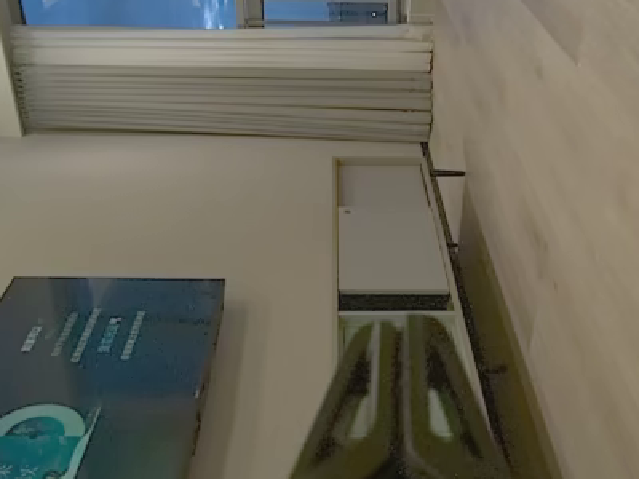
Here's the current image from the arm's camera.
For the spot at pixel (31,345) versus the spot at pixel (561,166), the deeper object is the spot at pixel (31,345).
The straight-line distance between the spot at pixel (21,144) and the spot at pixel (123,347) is 2.10 meters.
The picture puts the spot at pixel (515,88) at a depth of 2.24 meters.
